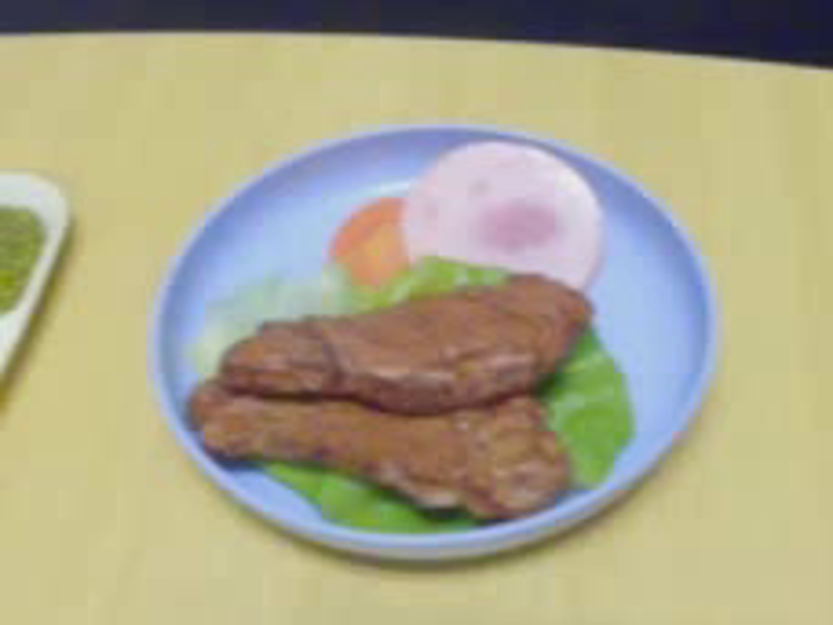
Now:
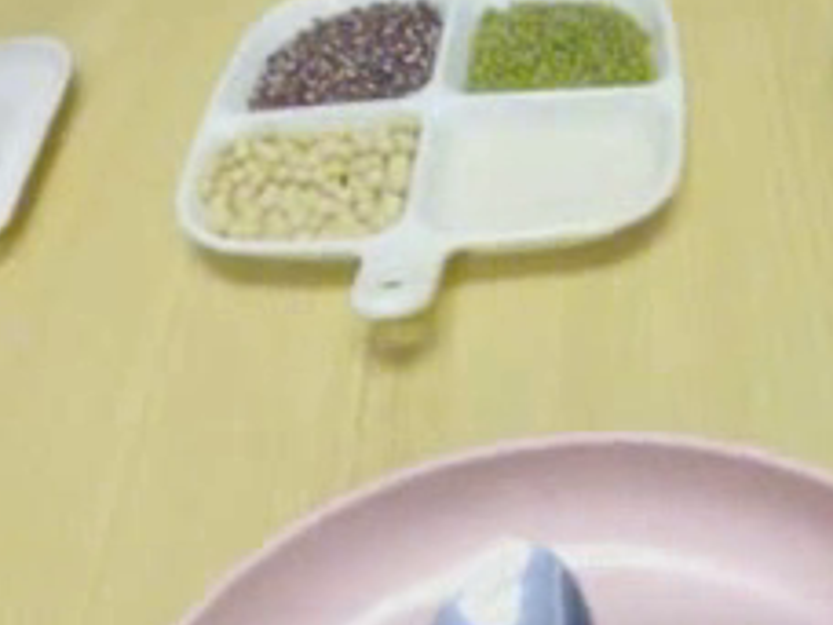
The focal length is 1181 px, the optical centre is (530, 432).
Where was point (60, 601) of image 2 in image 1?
out of view
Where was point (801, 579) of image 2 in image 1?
out of view
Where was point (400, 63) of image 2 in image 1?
out of view
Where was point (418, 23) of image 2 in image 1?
out of view
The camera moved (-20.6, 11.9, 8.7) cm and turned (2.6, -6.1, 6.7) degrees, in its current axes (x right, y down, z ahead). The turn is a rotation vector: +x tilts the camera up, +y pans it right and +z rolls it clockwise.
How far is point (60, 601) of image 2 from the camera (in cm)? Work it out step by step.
Match in image 1: out of view, so can't triangulate
Depth by eye ≈ 28.4 cm
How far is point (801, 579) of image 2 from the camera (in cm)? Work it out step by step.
Match in image 1: out of view, so can't triangulate
Depth by eye ≈ 25.1 cm
